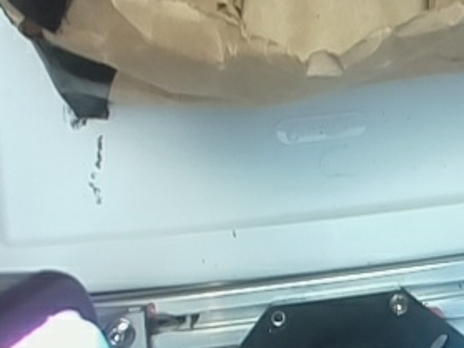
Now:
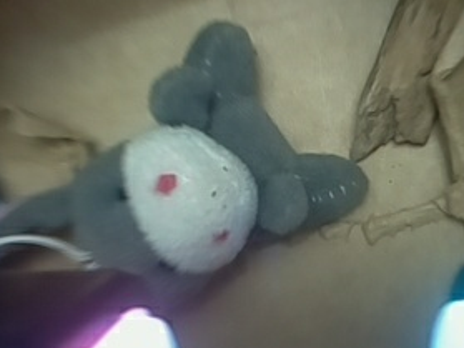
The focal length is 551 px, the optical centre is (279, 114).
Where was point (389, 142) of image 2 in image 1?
out of view
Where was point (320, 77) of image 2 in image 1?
out of view
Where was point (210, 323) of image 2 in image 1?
out of view
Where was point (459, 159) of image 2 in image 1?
out of view
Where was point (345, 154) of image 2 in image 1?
out of view
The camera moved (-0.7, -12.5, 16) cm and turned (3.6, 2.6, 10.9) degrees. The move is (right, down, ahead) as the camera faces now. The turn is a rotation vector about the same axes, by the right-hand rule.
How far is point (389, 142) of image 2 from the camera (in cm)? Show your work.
In image 1: out of view, so can't triangulate
Depth: about 15.4 cm
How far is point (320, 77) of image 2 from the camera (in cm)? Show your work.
In image 1: out of view, so can't triangulate
Depth: about 15.6 cm
